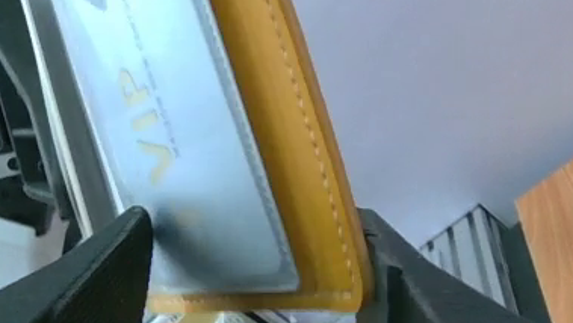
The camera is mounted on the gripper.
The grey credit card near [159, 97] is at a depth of 140 millimeters.
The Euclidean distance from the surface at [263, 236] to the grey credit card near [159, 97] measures 38 millimeters.
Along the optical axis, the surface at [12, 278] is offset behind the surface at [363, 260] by 280 millimeters.
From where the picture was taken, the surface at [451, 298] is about 93 millimeters away.
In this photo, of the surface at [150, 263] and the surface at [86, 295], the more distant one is the surface at [150, 263].
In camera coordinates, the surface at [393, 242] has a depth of 120 millimeters.
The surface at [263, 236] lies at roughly 129 millimeters from the camera.
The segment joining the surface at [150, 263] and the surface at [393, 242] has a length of 59 millimeters.
